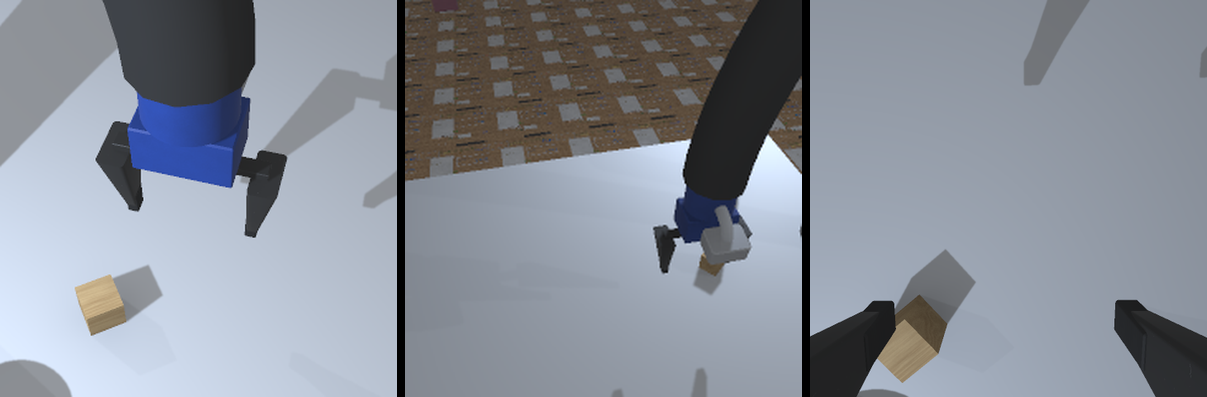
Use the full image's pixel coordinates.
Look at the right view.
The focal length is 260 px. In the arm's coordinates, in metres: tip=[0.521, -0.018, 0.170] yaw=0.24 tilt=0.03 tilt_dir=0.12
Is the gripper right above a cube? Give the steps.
Cube: at (913, 339)
Where the gripper would land: (1000, 245)
Gap right in the image: about -0.053 m
Gap up in the image: about -0.048 m
Image right, in the arm's axes = (cos(yaw), sin(yaw)) = (cos(0.24), sin(0.24)) = (0.971, 0.238)
Image up, in the arm's axes = (-sin(yaw), cos(yaw)) = (-0.238, 0.971)
Move = gap right * image right + gap up * image up = -0.053 * (0.971, 0.238) + (-0.048) * (-0.238, 0.971) = (-0.040, -0.059) m
New position = tip + move = (0.521, -0.018) + (-0.040, -0.059) = (0.481, -0.077) m
Length of the move = sqrt((-0.040)^2 + (-0.059)^2) = 0.071 m
Lined up (within 0.02 m)? 0.071 >= 0.02, so no
